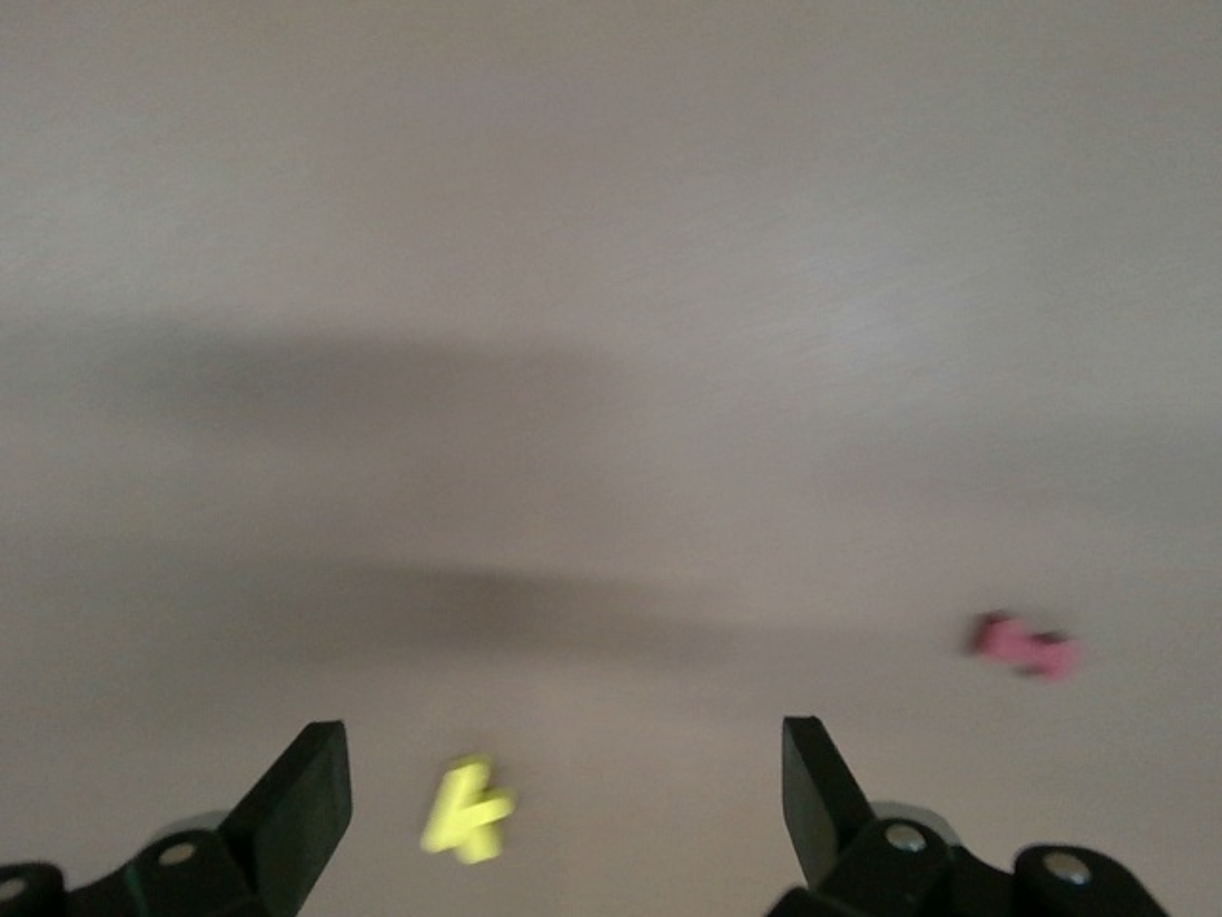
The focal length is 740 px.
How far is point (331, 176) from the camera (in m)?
0.23
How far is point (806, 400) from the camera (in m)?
0.25
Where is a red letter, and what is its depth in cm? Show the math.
Location: (1022, 644)
Edge pixels: (970, 626), (1074, 665)
Span in the image = sqrt((1074 - 970)^2 + (665 - 626)^2) = 111 px
True span: about 4.1 cm
Distance from the camera = focal length * true span / span in the image = 740 * 4.1 / 111 = 27.3 cm
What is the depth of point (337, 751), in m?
0.14
